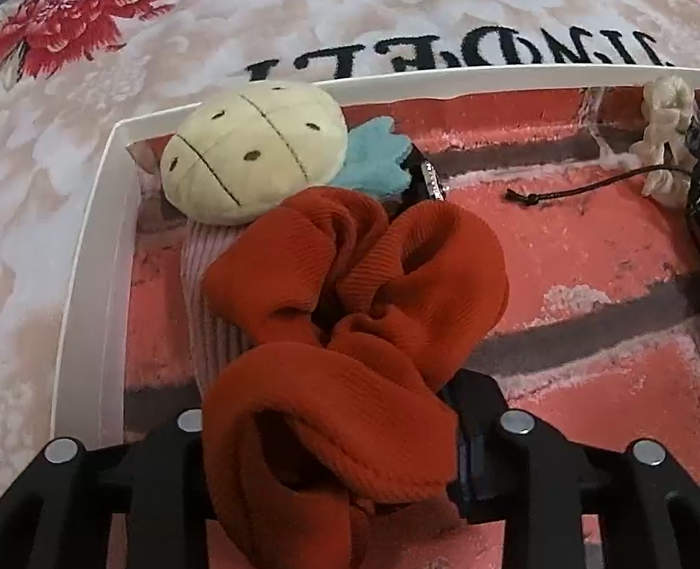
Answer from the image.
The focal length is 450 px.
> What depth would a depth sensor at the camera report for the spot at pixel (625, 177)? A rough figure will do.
Roughly 0.16 m from the viewpoint.
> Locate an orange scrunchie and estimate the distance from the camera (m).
(353, 288), 0.10 m
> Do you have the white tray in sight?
Yes
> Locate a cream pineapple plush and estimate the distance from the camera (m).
(249, 155), 0.12 m
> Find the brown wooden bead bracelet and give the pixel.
There isn't a brown wooden bead bracelet in this view.
